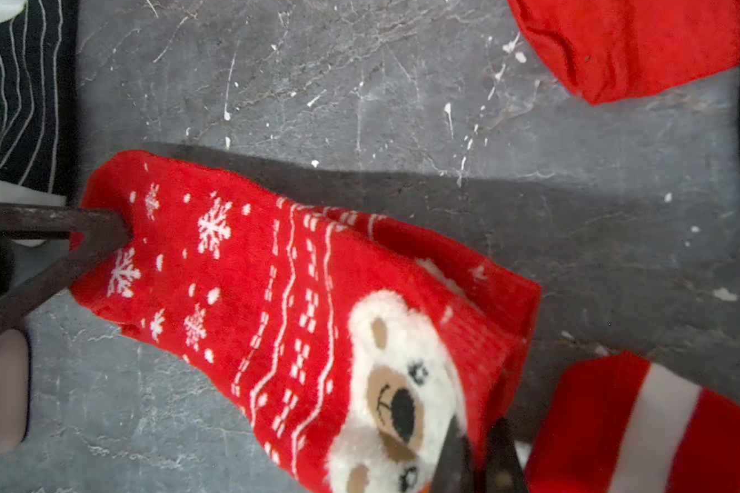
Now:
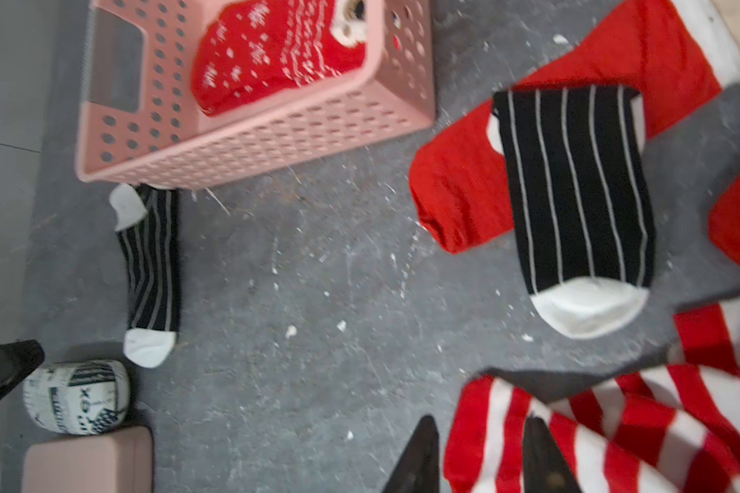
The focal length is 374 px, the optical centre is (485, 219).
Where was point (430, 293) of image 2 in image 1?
[517, 184]
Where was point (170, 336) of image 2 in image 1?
[55, 202]
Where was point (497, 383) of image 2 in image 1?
[659, 370]
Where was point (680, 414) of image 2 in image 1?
out of view
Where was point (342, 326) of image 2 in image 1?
hidden
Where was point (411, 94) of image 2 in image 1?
out of view
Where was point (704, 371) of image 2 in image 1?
out of view
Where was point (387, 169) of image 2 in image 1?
out of view
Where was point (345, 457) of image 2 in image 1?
hidden
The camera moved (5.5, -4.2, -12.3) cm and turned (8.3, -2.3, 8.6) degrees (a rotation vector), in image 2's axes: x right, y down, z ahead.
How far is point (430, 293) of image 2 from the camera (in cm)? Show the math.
In image 1: (517, 184)
Lens distortion: small
Without the rotation = (517, 184) rotated by (-8.3, 2.3, -8.6) degrees = (530, 233)
Shift in x = 530 - 430 = 100 px
Pixels from centre = 530 - 485 = 45 px
Depth = (focal length · move right - pixels from centre · move ahead) / shift = (374 · 5.5 - 45 · (-12.3)) / 100 = (2057 - (-553.5)) / 100 = 2610.5 / 100 = 26.1 cm
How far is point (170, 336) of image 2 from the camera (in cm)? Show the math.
In image 1: (55, 202)
Lens distortion: small, but non-square pixels can throw off triangulation
Depth ≈ 34.6 cm
